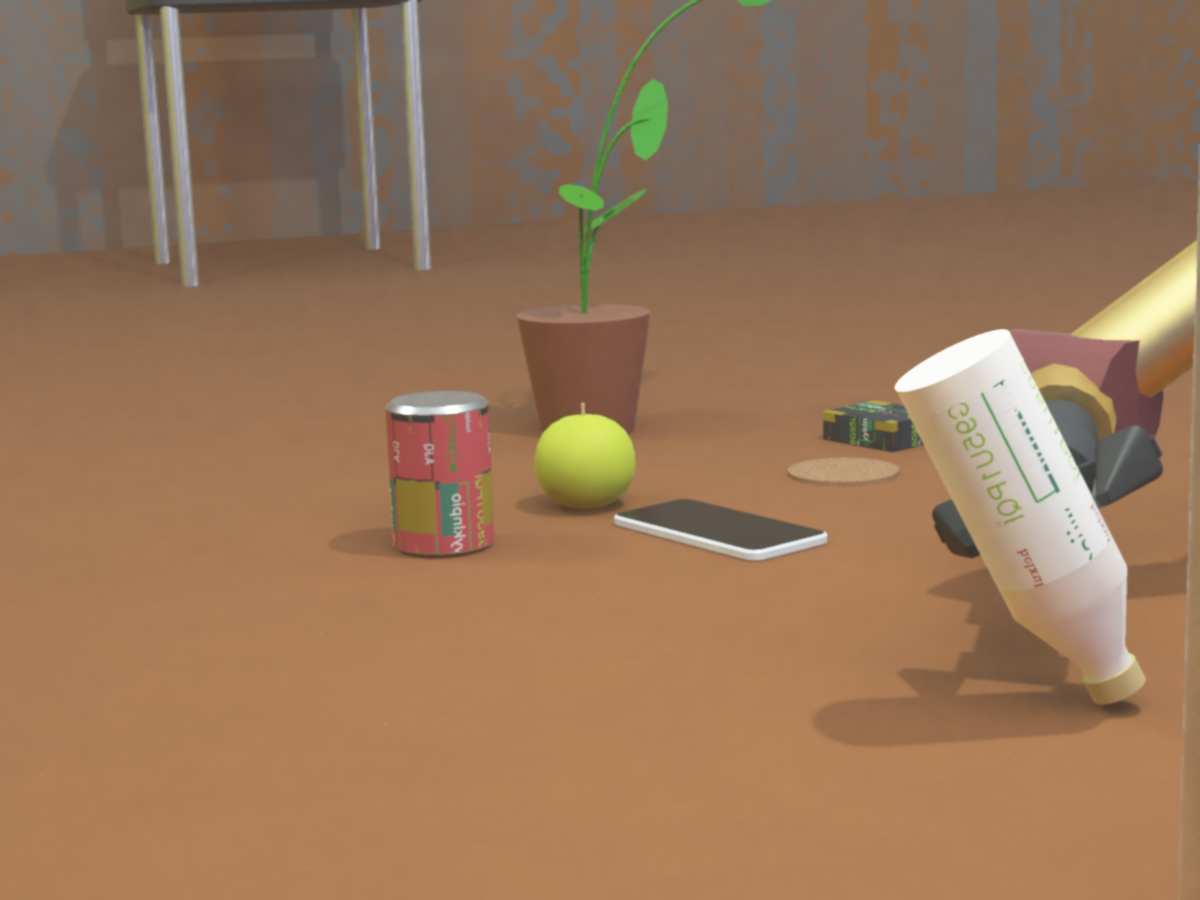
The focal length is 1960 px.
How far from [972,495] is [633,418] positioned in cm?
83.2

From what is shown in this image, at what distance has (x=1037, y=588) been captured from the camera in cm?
100.6

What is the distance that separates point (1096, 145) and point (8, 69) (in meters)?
2.353

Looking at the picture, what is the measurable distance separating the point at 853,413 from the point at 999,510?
74.5cm

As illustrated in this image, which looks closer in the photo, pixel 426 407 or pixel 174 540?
pixel 426 407

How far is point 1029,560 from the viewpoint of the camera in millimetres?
1002

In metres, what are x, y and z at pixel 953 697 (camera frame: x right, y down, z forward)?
(0.194, 0.136, 1.073)

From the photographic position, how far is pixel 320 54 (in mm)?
3815

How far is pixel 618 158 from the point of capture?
405.2 centimetres

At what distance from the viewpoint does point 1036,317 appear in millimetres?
2458

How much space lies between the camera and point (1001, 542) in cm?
100.6

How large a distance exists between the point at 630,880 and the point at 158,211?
9.075 feet

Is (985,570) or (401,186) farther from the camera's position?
(401,186)

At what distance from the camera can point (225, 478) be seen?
5.542 feet

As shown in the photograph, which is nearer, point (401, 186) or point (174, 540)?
point (174, 540)

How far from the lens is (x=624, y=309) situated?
183.0 centimetres

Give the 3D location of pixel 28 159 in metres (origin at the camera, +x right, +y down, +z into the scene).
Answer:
(-1.074, -0.546, 3.674)
